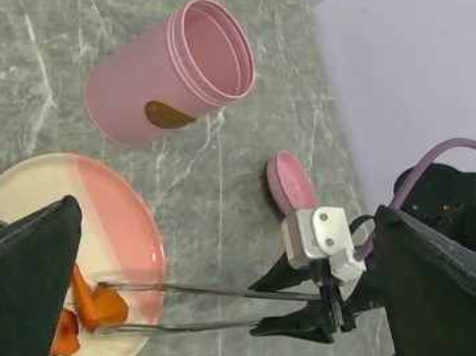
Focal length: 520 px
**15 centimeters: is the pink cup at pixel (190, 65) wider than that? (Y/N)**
N.

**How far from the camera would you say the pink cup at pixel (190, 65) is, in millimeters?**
~466 millimeters.

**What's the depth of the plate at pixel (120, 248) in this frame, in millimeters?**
~519 millimeters.

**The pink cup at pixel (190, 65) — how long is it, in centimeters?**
~18.4 centimeters.

